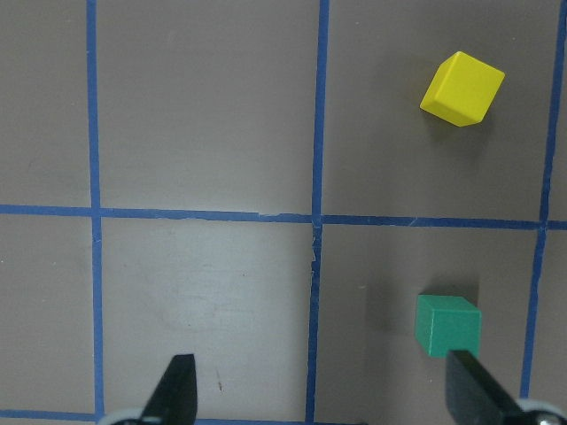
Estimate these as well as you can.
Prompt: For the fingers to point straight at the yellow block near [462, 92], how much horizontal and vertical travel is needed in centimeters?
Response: 14.8 centimeters right, 14.4 centimeters up.

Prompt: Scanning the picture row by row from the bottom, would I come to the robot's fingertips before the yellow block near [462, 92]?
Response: Yes.

